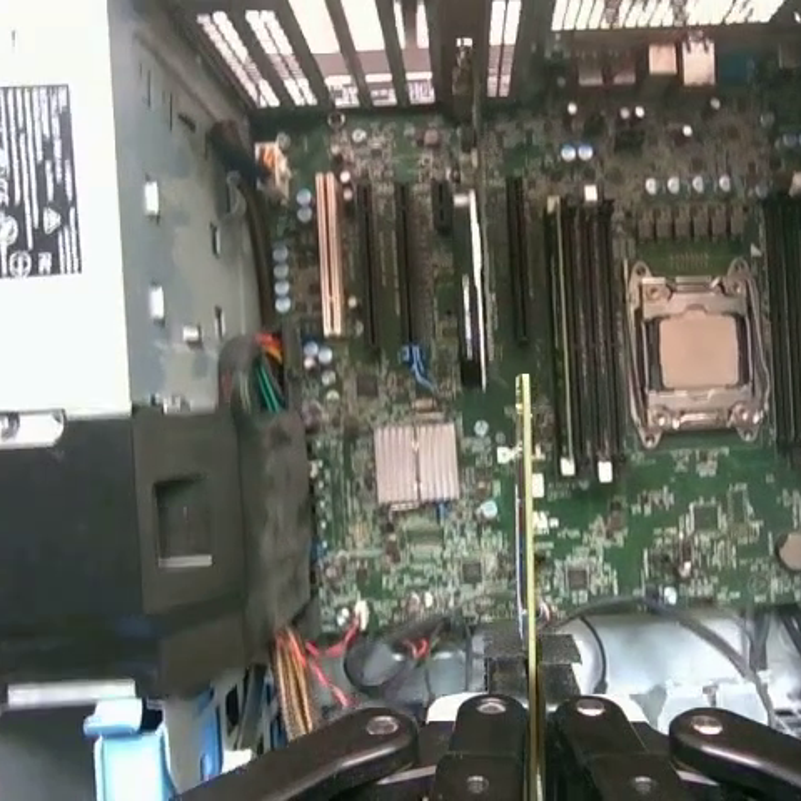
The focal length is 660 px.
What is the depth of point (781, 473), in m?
0.371
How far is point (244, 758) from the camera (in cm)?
28.8
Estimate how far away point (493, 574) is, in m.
0.368
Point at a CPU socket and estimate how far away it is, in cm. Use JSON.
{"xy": [698, 362], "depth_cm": 36.3}
